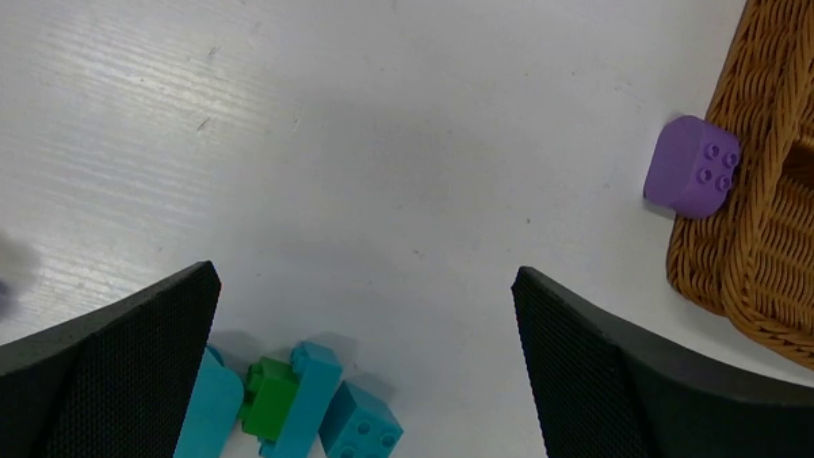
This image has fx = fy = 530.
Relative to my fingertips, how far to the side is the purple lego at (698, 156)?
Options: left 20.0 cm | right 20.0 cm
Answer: right 20.0 cm
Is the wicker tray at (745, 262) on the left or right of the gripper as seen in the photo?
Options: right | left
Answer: right
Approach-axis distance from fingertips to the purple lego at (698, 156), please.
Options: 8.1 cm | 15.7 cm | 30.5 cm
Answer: 15.7 cm
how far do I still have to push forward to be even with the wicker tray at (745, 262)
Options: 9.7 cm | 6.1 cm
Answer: 9.7 cm
